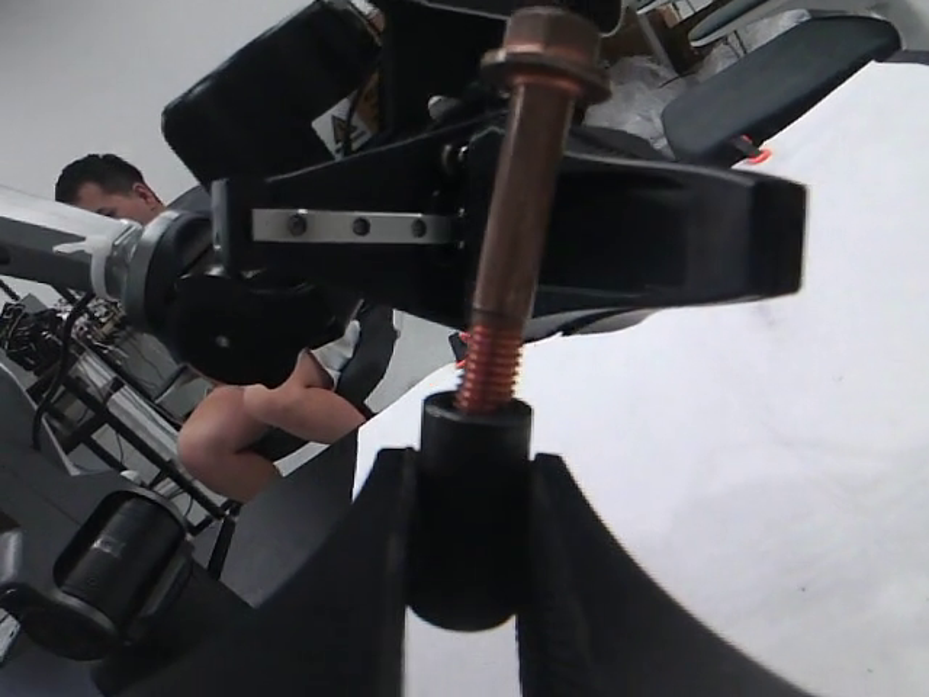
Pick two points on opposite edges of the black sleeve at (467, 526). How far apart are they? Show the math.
Actual span ≈ 3.5 cm
Edges: (465, 631), (470, 416)
Apparent span = sqrt((470 - 465)^2 + (631 - 416)^2) = 215 px
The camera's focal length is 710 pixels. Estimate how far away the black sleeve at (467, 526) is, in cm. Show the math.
Depth = focal length * actual span / apparent span = 710 * 3.5 / 215 = 11.6 cm
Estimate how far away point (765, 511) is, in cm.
34.8
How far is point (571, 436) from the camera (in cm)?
48.9
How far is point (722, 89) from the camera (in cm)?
154.3
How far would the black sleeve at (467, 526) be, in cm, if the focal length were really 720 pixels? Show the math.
Depth = focal length * actual span / apparent span = 720 * 3.5 / 215 = 11.7 cm
